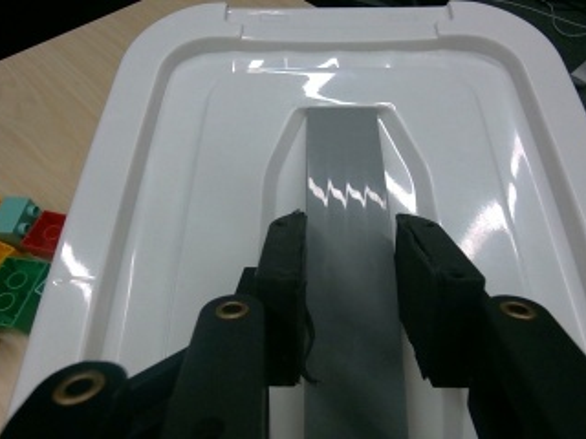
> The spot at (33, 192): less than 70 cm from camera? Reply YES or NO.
YES
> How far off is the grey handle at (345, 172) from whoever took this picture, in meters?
Around 0.146 m.
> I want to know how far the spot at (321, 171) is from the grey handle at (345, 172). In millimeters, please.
9 mm
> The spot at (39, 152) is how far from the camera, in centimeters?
Roughly 38.0 cm.
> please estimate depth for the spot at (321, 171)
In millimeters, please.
It's roughly 148 mm from the lens.
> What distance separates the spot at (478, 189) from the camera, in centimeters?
About 15.4 cm from the camera.
